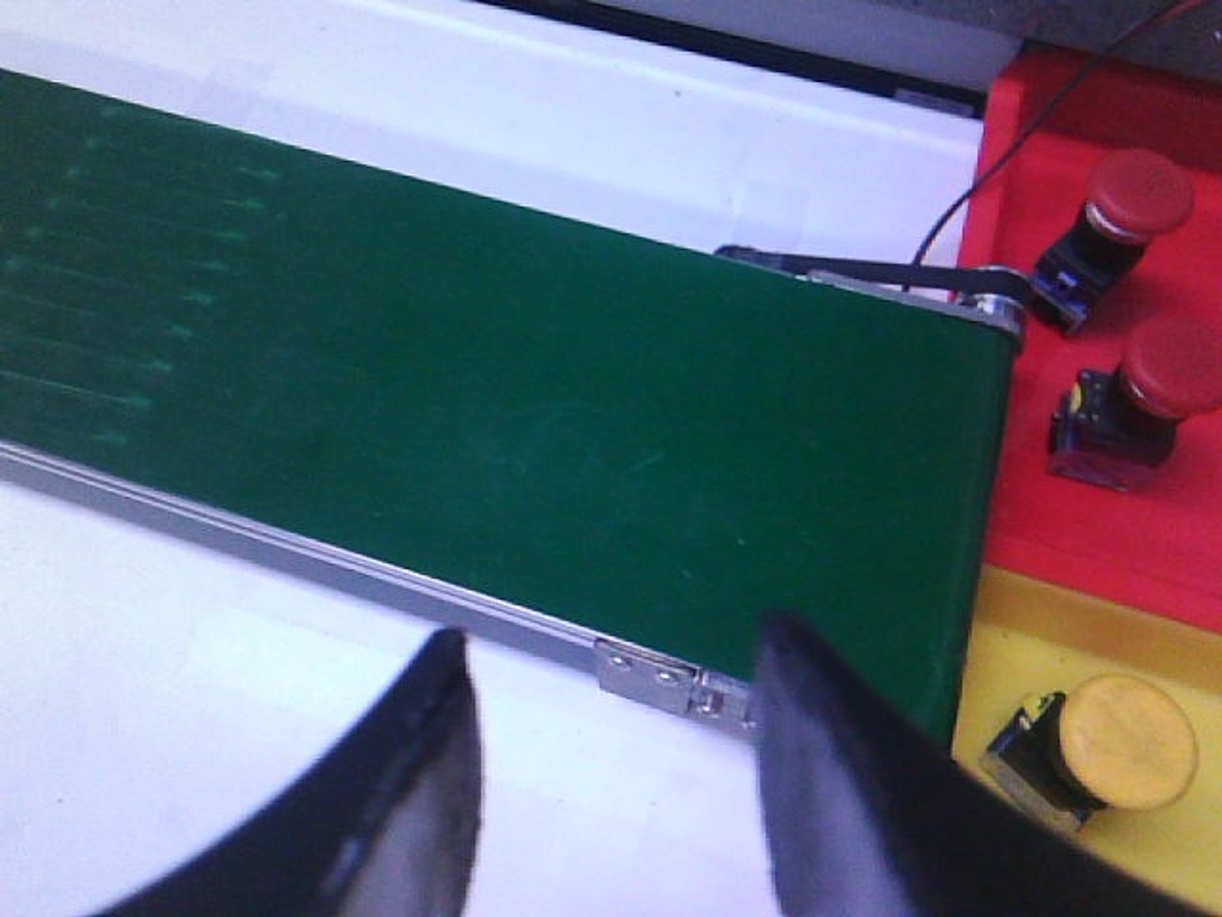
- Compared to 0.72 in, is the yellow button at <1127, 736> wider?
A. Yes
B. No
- A
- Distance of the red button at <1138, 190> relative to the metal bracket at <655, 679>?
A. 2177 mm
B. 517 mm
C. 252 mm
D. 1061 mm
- C
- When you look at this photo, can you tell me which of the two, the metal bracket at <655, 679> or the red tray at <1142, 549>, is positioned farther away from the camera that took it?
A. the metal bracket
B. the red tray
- B
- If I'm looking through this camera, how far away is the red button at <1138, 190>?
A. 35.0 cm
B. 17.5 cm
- A
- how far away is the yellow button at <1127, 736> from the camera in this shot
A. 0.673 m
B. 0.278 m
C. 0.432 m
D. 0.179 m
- B
